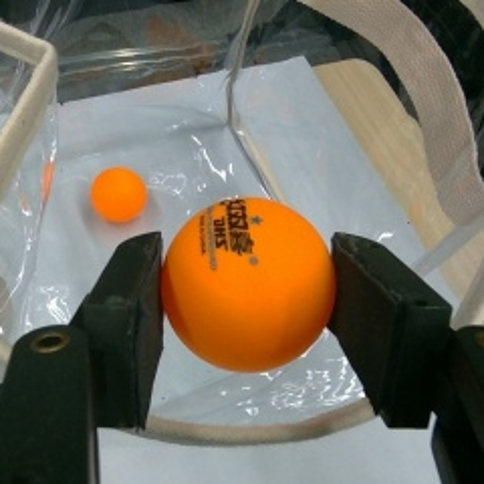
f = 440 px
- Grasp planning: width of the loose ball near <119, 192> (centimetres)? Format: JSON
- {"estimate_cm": 4.0}
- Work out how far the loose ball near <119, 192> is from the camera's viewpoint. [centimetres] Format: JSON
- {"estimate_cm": 30.9}
